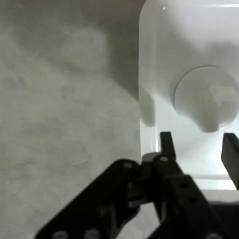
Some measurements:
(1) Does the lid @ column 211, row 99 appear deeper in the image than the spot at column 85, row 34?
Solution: nope
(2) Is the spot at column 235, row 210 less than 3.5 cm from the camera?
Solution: nope
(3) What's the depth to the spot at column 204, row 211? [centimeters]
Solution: 7.7 cm.
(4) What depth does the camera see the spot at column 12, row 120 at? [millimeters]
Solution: It's roughly 418 mm from the lens.
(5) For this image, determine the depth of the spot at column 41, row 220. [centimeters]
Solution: Somewhere near 46.3 cm.
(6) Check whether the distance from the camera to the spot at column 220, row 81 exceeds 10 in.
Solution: nope
